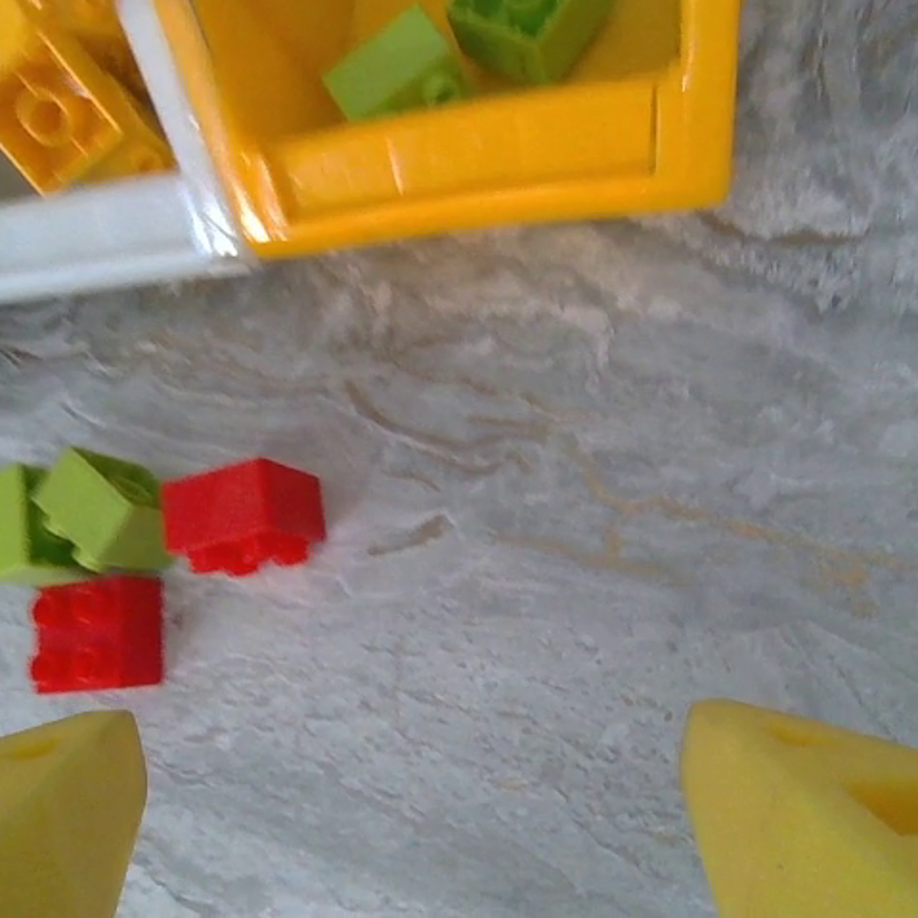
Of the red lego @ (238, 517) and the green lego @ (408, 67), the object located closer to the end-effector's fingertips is the red lego.
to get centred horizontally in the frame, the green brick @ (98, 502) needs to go right.
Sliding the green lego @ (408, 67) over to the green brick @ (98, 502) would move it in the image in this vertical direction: down.
